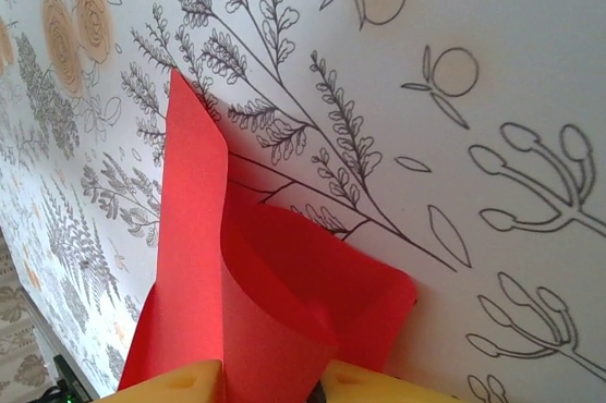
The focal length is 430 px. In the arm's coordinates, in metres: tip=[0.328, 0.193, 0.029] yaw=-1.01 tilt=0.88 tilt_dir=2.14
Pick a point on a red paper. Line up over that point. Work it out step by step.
Red paper: pixel (299, 303)
Spot straight below the gripper: (265, 377)
Error right in the image ≈ -0.003 m
Error up in the image ≈ 0.012 m
Image right, in the arm's axes = (cos(yaw), sin(yaw)) = (cos(-1.01), sin(-1.01)) = (0.532, -0.847)
Image up, in the arm's axes = (-sin(yaw), cos(yaw)) = (0.847, 0.532)
Move = error right × image right + error up × image up = -0.003 × (0.532, -0.847) + 0.012 × (0.847, 0.532) = (0.009, 0.009) m
Goal = tip + move = (0.328, 0.193) + (0.009, 0.009) = (0.337, 0.202) m
Length of the move = √(0.009² + 0.009²) = 0.013 m
Lined up to begin with (within 0.02 m)? 0.013 < 0.02, so yes
